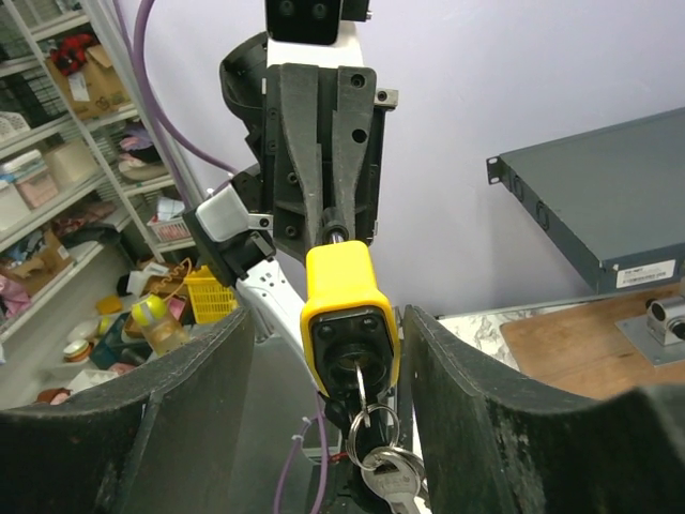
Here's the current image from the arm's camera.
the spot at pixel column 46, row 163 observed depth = 215.8 cm
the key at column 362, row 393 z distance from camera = 12.5 cm
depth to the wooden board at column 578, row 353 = 65.7 cm
